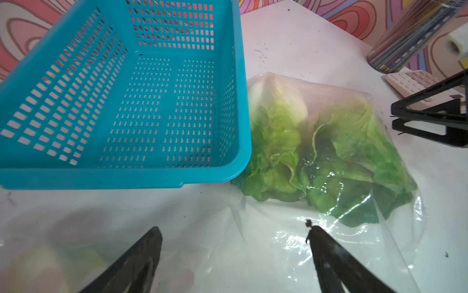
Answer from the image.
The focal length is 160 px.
the teal basket @ (124,106) offset from gripper (L/R) (cm): left: 20
the teal basket @ (124,106) approach-axis distance ahead of gripper (cm): 23
Vertical TCP aim correction toward the teal basket @ (124,106) (wrist cam): up
